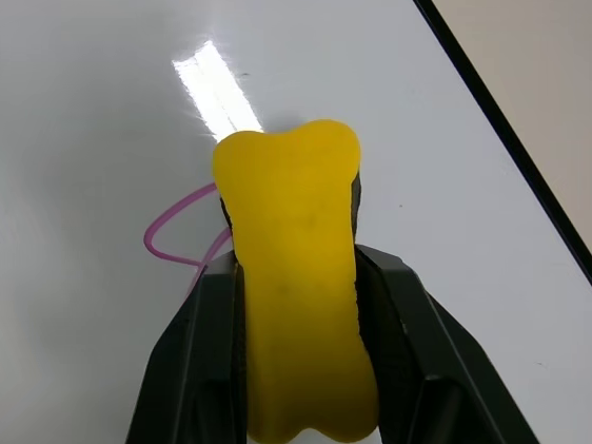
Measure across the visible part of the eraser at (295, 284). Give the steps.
Actual size ≈ 6.1 cm
Endpoints: (285, 132), (305, 428)
Size in the image = √((305 − 285)² + (428 − 132)²) = 297 px
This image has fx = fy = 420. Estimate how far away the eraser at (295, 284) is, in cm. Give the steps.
Depth = focal length × actual size / size in the image = 420 × 6.1 / 297 = 8.6 cm
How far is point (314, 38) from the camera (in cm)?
13.1
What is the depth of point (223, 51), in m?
0.131
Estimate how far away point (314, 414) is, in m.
0.076
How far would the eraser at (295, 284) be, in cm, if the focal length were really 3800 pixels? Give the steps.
Depth = focal length × actual size / size in the image = 3800 × 6.1 / 297 = 78.0 cm
